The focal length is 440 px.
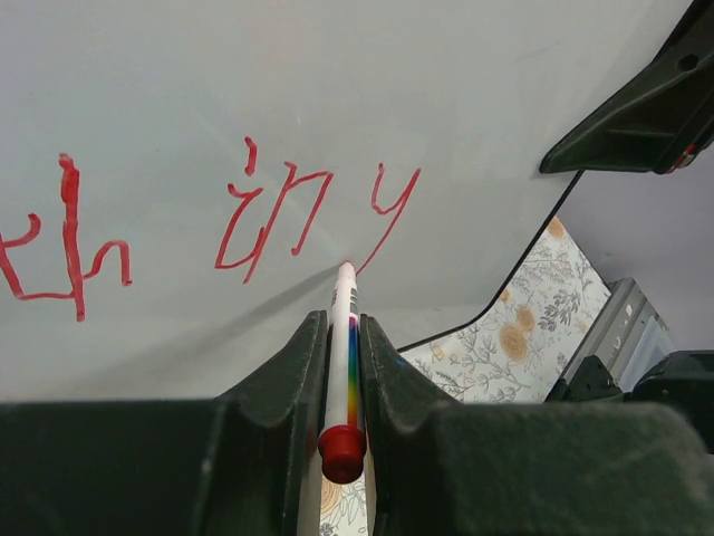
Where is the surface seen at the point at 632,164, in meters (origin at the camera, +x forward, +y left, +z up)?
(0.260, -0.171, 0.065)

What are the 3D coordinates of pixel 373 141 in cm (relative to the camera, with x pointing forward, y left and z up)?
(16.9, -1.0, 5.0)

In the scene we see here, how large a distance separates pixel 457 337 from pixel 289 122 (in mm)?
319

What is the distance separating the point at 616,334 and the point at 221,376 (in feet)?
1.757

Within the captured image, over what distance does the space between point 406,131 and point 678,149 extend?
0.606 feet

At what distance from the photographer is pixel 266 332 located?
8.68 inches

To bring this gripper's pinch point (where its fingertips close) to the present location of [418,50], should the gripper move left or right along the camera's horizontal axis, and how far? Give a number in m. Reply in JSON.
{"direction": "right", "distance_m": 0.026}

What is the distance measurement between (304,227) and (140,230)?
0.209ft

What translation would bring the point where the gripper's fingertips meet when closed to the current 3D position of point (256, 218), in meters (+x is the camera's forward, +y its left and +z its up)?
(0.016, 0.033, 0.038)

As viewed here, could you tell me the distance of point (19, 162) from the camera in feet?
0.365

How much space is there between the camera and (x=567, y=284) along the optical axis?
0.549m

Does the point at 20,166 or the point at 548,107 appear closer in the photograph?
the point at 20,166

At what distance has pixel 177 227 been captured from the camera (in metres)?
0.149

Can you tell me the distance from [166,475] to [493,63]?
0.186 meters

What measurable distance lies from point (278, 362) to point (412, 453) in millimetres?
57

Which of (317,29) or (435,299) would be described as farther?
(435,299)

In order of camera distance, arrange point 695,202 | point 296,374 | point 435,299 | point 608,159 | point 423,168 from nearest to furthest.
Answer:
point 296,374 → point 423,168 → point 608,159 → point 435,299 → point 695,202

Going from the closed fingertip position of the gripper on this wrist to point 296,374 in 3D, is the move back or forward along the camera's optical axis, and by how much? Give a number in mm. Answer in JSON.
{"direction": "back", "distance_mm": 58}

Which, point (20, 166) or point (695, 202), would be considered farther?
point (695, 202)

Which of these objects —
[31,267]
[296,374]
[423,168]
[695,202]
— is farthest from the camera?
[695,202]

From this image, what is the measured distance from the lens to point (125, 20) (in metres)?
0.102

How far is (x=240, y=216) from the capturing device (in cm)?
16.1

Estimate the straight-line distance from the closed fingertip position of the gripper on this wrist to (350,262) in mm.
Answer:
71

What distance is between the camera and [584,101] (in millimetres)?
222

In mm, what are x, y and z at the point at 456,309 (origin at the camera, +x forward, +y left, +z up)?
(331, -82, -28)

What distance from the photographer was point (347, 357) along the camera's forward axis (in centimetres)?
12.0

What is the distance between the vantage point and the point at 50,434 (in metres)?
0.032
